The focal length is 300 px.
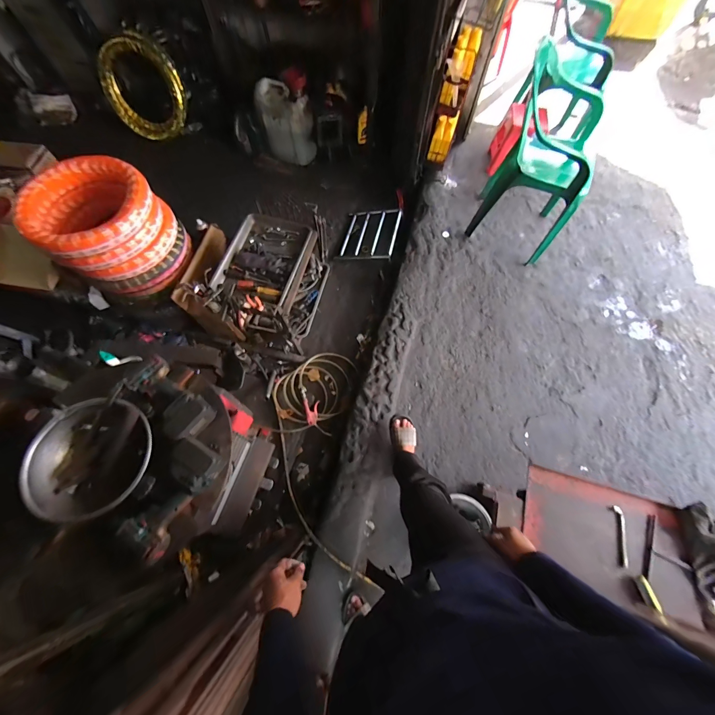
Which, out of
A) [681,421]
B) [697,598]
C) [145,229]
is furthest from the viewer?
[681,421]

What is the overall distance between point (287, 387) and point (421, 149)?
1.593 metres

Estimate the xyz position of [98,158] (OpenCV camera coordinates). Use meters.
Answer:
(-1.050, -0.807, 1.236)

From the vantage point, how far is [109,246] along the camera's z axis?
3.778 feet

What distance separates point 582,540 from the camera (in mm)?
865

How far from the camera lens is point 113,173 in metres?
1.258

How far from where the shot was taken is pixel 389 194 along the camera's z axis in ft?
7.213

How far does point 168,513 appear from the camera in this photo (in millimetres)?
715

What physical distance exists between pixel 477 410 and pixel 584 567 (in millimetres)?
694

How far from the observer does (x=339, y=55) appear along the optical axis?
1777mm

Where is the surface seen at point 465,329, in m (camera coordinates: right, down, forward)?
(0.573, -0.150, 1.614)

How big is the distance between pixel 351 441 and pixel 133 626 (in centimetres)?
94.7

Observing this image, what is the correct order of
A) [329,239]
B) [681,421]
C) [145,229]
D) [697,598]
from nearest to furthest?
1. [697,598]
2. [145,229]
3. [681,421]
4. [329,239]

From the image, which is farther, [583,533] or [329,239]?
[329,239]

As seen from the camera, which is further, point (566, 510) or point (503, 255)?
point (503, 255)

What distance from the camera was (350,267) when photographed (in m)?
1.905

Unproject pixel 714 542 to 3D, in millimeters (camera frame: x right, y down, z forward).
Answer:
(968, 500, 825)

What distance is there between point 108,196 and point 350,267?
1222mm

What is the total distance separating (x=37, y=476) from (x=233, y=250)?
43.88 inches

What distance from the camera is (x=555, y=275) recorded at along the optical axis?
174.1 cm

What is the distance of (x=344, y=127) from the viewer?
2.076 meters

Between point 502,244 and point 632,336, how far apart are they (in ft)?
2.747

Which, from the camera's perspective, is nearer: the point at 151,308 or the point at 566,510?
the point at 566,510
